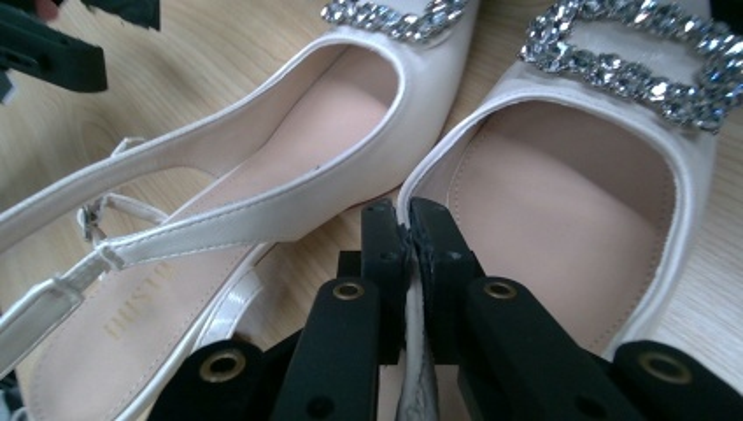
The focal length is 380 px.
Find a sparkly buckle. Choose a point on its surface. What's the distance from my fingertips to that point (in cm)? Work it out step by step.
Where the fingertips would meet: pixel (400, 239), depth: about 11.2 cm
Sparkly buckle: pixel (398, 21), depth: about 13.8 cm
Ahead = object depth - fingertip depth = 13.8 - 11.2 = 2.6 cm
Right of the fingertips: about 0.2 cm
Down from the fingertips: about -7.7 cm
Straight-line distance = sqrt(ahead^2 + right^2 + down^2) = sqrt(2.6^2 + 0.2^2 + (-7.7)^2) = 8.1 cm
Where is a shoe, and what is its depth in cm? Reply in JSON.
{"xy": [316, 144], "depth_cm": 16.9}
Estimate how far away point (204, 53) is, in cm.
25.7
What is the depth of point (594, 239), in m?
0.133
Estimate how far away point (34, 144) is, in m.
0.312
